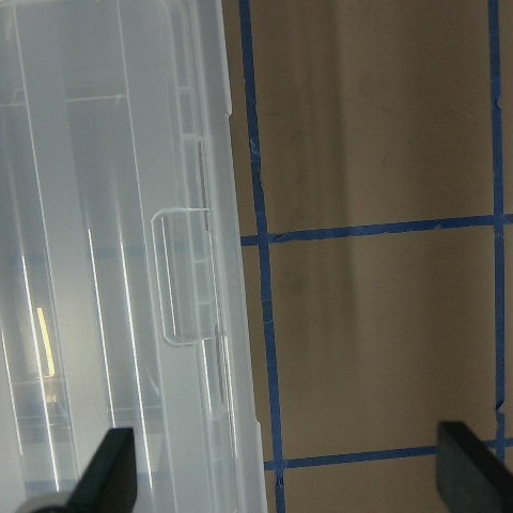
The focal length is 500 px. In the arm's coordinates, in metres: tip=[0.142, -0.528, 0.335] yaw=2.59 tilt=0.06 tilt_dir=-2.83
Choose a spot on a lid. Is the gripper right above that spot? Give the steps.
Lid: at (63, 268)
Where the gripper would land: (248, 294)
Offset right in the picture: about -0.173 m
Offset up in the picture: about 0.032 m
Picture right, in the arm's axes = (cos(yaw), sin(yaw)) = (cos(2.59), sin(2.59)) = (-0.852, 0.524)
Picture up, in the arm's axes = (-sin(yaw), cos(yaw)) = (-0.524, -0.852)
Move = offset right * picture right + offset up * picture up = -0.173 * (-0.852, 0.524) + 0.032 * (-0.524, -0.852) = (0.131, -0.118) m
New position = tip + move = (0.142, -0.528) + (0.131, -0.118) = (0.273, -0.646) m
Length of the move = sqrt(0.131^2 + (-0.118)^2) = 0.176 m
Lined up (within 0.02 m)? 0.176 >= 0.02, so no
